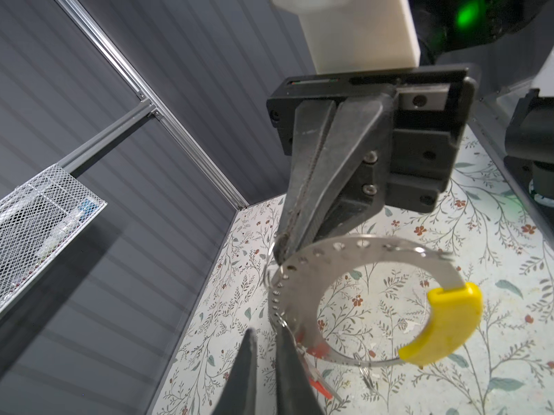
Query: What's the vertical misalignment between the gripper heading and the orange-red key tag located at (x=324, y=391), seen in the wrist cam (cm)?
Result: 27.8 down
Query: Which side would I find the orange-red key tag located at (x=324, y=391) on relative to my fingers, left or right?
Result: right
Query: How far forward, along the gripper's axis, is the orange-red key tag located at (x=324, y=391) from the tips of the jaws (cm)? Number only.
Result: 12.3
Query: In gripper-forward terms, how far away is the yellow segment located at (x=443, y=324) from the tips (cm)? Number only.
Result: 0.8
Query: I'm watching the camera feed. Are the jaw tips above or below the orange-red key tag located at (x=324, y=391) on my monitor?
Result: above
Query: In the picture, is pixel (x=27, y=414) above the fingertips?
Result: no
